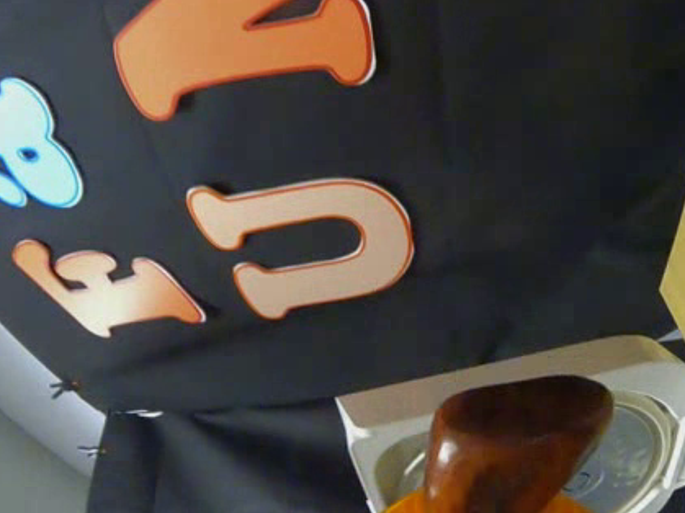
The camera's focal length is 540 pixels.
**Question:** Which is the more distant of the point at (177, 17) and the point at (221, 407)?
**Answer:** the point at (221, 407)

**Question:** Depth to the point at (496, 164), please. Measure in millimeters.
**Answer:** 651 mm

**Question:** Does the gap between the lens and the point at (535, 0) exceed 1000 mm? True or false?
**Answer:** false

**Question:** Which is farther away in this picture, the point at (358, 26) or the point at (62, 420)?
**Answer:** the point at (62, 420)

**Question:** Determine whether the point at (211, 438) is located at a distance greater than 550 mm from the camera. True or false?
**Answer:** true

